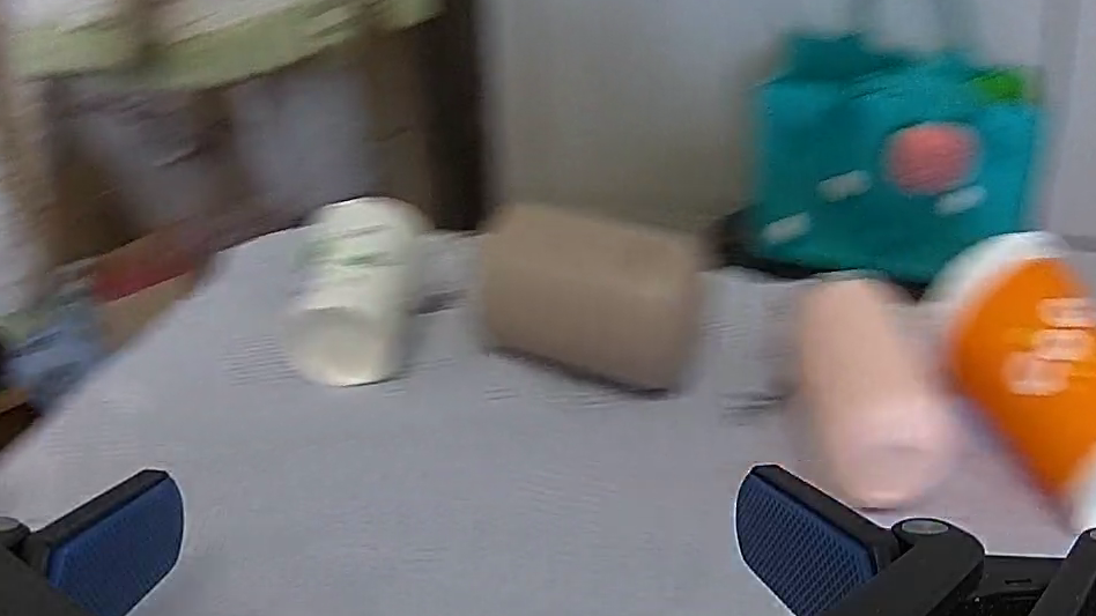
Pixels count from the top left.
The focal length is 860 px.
**To get the tan cylinder seen at 595,297 sliding toward the orange cup seen at 1026,339, which side of it do I hit, right or left, camera view?
[A] right [B] left**
[B] left

**If this photo were flipped vertically, top to bottom, would the orange cup seen at 1026,339 be on the left or right side of the tan cylinder seen at 595,297?
[A] left [B] right**
[B] right

**If you covered the half of the photo that does show the teal bag seen at 846,193, which half would stay visible, right or left?
[A] left [B] right**
[A] left

